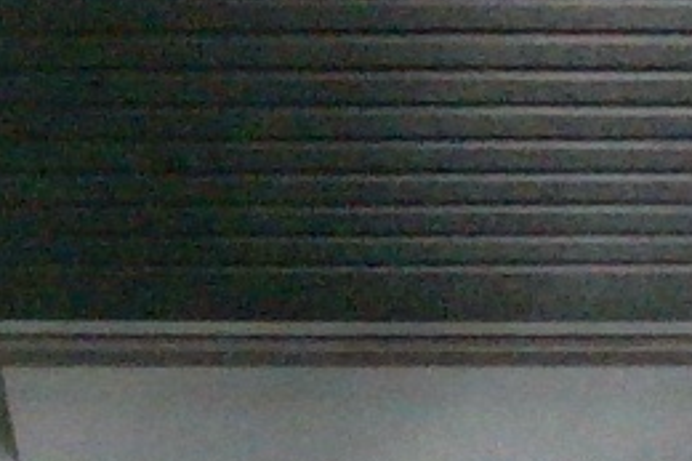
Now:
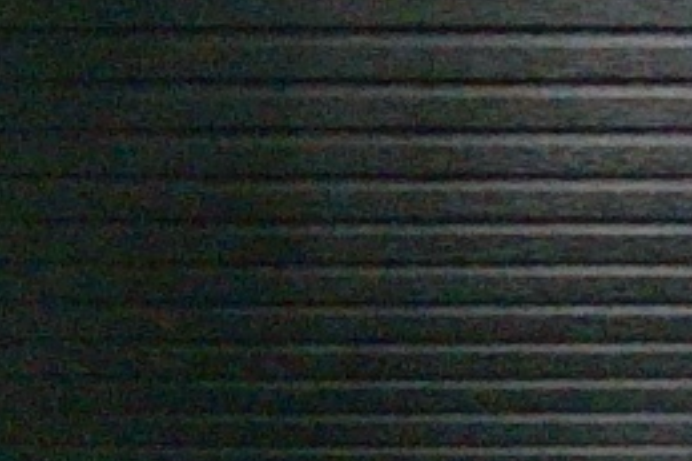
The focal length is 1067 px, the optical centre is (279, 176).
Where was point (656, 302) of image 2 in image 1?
[583, 144]
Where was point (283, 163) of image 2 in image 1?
[289, 24]
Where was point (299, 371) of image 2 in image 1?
[300, 202]
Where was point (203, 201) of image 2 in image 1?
[227, 55]
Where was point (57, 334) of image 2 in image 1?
[108, 169]
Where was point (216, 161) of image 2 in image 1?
[238, 21]
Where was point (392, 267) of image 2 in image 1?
[374, 113]
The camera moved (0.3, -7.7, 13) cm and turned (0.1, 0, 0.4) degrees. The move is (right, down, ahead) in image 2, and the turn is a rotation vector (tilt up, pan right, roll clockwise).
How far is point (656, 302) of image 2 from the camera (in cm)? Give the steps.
Same point in image 1: (583, 144)
Lens distortion: small
Corrected for the turn = (583, 144) rotated by (-0.1, 0, -0.4) degrees = (583, 144)
Shift in y = 144 - 302 = -158 px
Pixels from centre = 144 - 176 = -32 px
Depth = (focal length · move down - pixels from centre · move ahead) / shift = (1067 · (-7.7) - (-32) · 13) / (-158) = (-8215.9 - (-416)) / (-158) = -7799.9 / (-158) = 49.4 cm
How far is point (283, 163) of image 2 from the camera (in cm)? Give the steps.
Same point in image 1: (289, 24)
Lens distortion: small
Corrected for the turn = (289, 24) rotated by (-0.1, 0, -0.4) degrees = (288, 26)
Shift in y = 26 - 163 = -137 px
Pixels from centre = 26 - 176 = -150 px
Depth = (focal length · move down - pixels from centre · move ahead) / shift = (1067 · (-7.7) - (-150) · 13) / (-137) = (-8215.9 - (-1950)) / (-137) = -6265.9 / (-137) = 45.7 cm
